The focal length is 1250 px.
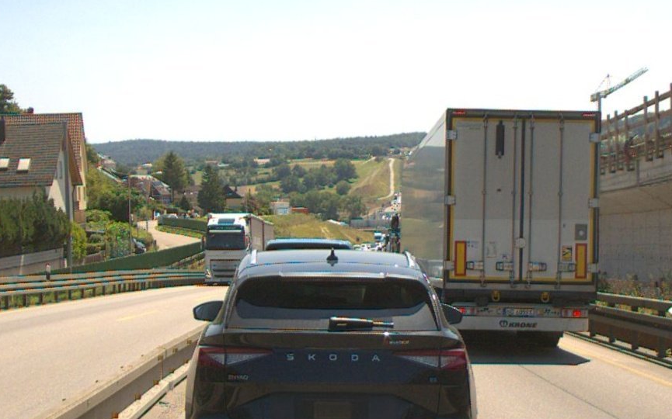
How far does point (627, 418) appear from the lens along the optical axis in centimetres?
1262

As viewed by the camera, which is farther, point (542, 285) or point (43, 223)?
point (43, 223)

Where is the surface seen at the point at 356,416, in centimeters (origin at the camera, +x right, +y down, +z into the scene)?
(11, 109, 692)

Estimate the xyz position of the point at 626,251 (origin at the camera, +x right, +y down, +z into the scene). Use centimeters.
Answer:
(979, 135, 4230)

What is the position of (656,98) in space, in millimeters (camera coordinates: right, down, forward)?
(8453, -2783, 33305)

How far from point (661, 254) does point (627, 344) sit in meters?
14.1

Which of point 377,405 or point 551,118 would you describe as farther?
point 551,118

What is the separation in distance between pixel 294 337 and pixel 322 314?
24 cm

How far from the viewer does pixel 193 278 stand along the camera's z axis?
244 feet

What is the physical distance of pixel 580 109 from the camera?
68.2 ft

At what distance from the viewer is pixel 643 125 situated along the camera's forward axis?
3445 cm

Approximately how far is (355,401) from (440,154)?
16.0 meters

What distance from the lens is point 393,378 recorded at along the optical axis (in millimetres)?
6899

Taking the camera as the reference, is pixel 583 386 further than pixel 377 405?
Yes

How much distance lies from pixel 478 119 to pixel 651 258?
20.1 meters

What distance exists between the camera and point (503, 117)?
20.8 meters

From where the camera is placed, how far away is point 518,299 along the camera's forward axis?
2425cm

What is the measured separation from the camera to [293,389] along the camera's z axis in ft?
22.6

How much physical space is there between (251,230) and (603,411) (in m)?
62.0

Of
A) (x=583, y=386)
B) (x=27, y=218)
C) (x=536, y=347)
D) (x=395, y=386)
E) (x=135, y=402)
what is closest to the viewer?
(x=395, y=386)

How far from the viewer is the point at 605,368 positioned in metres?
19.0

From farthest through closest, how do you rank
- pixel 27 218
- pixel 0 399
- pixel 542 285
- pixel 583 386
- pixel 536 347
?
pixel 27 218 → pixel 536 347 → pixel 542 285 → pixel 583 386 → pixel 0 399

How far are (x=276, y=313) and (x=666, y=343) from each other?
15756 millimetres
